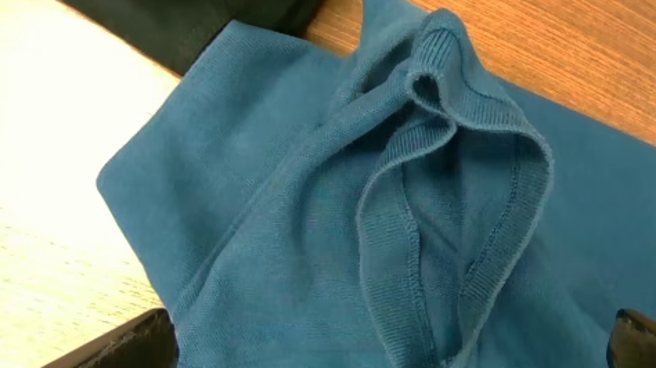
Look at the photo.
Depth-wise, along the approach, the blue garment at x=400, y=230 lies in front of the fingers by 9.8 centimetres.
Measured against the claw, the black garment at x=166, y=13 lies left.
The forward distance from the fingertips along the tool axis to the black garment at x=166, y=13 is 15.9 centimetres.
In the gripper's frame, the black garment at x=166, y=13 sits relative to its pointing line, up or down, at 4.7 centimetres up.
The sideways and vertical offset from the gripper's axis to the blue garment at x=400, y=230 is 0.2 centimetres right and 3.8 centimetres down.
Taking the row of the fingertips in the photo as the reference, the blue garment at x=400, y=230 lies above it.
